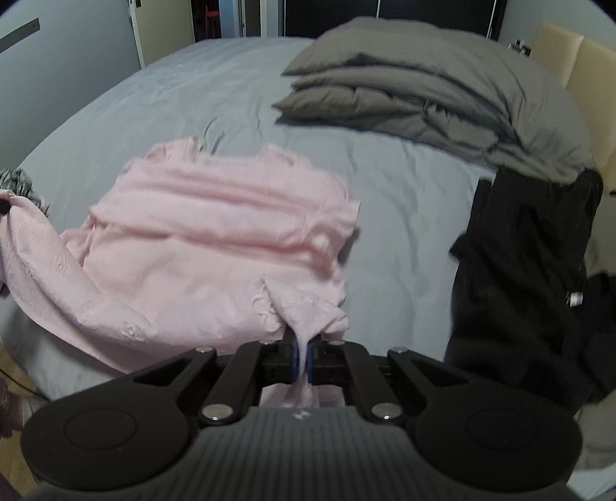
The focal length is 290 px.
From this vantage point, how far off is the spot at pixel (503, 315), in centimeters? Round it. About 23 centimeters.
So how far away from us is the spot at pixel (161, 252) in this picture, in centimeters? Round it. Looks like 35 centimeters.
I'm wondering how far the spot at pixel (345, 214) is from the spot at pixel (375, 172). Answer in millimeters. Around 171 millimeters.
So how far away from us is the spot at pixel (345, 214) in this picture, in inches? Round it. It's 16 inches away.
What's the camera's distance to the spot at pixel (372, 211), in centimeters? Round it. 45 centimeters or so.
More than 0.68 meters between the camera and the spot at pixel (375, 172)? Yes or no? No
